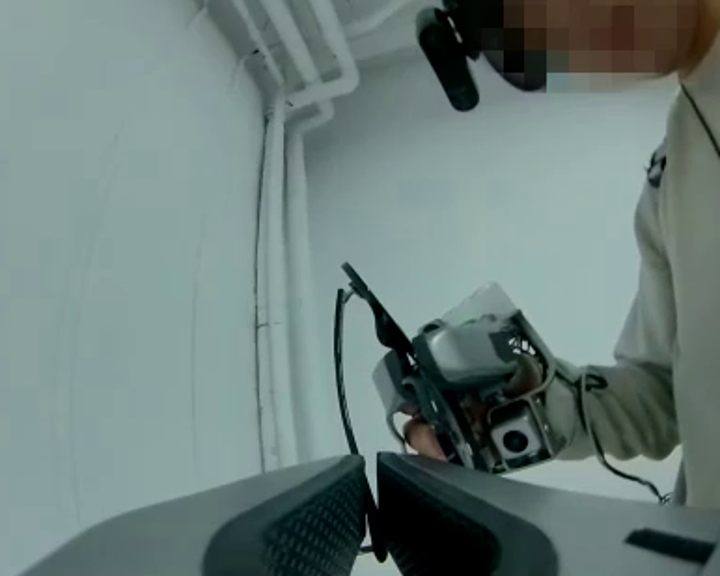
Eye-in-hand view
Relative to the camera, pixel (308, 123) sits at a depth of 1401 mm.
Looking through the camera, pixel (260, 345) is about 813 mm away.
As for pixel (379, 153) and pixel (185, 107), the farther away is pixel (379, 153).
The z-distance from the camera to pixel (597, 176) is 1036 mm.
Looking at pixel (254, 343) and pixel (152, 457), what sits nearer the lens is pixel (152, 457).
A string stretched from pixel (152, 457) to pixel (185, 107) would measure 929 mm.
